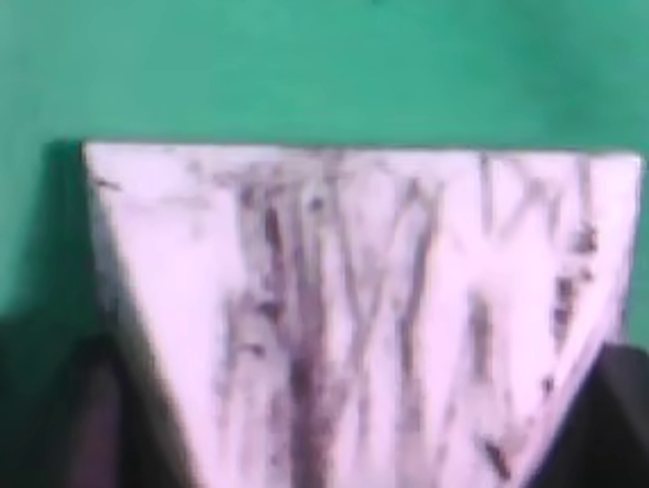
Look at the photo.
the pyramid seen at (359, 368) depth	9.8 centimetres
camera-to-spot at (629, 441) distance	9.2 centimetres
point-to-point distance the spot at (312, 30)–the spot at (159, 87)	1.8 centimetres
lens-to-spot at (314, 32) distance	12.3 centimetres
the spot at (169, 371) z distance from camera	9.9 centimetres
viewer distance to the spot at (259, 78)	12.4 centimetres
